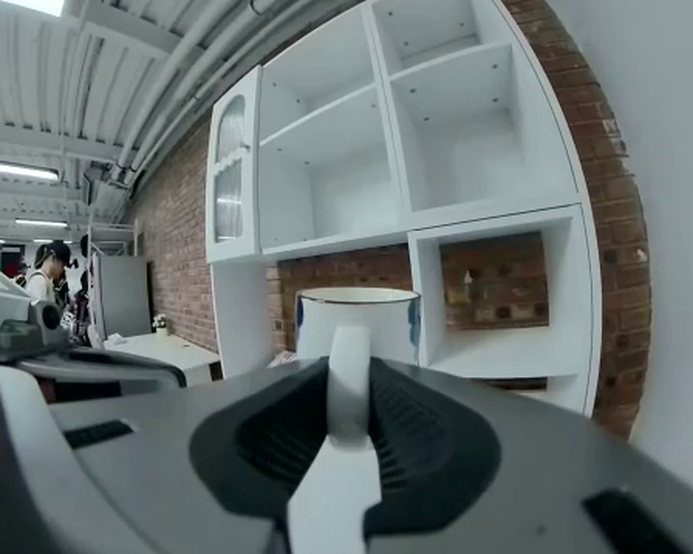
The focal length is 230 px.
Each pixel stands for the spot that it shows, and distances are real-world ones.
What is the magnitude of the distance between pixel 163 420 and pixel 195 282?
5.946 feet

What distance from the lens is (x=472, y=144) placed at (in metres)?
0.52

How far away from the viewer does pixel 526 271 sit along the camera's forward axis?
0.54m

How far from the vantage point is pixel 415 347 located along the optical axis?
127 millimetres

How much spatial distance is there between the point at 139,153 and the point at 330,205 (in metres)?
2.54

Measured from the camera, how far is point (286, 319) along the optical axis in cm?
103.3

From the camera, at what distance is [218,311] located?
78.6cm

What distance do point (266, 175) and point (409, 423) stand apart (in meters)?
0.71

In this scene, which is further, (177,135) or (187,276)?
(177,135)

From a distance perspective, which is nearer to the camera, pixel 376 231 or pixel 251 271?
pixel 376 231

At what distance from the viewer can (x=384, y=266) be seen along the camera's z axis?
767 mm

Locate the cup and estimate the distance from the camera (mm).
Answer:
(358, 319), 118 mm

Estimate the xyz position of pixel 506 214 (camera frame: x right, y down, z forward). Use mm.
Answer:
(250, -92, 312)

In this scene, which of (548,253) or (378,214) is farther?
(378,214)

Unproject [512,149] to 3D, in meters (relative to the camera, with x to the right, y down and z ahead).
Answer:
(0.427, -0.313, 0.463)

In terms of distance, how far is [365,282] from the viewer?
810 millimetres

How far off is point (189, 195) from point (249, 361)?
1449mm

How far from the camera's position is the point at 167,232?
1.85 m
